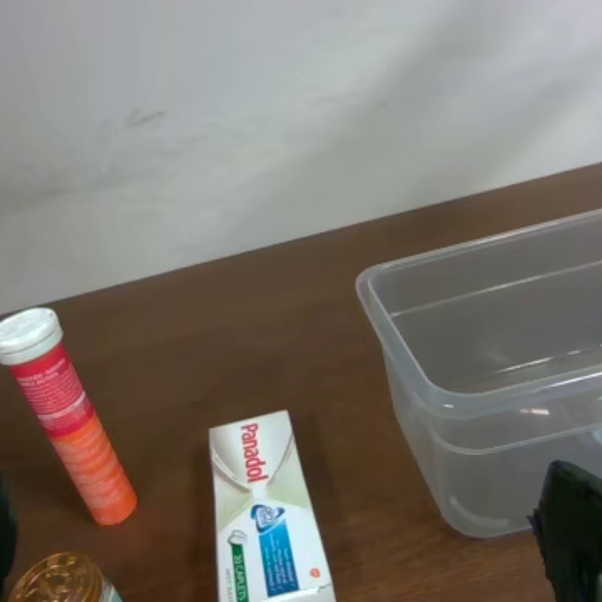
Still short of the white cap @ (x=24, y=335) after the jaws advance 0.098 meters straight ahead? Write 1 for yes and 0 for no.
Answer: 1
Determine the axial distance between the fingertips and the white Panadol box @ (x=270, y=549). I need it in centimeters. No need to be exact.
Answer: 11 centimeters
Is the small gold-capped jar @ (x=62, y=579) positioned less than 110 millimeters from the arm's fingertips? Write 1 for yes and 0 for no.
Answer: 0
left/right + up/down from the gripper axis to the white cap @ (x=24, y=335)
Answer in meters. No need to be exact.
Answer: left: 0.12 meters; down: 0.05 meters
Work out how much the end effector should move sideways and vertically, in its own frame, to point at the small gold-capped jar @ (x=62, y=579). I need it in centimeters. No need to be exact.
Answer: left: 9 centimeters; down: 14 centimeters
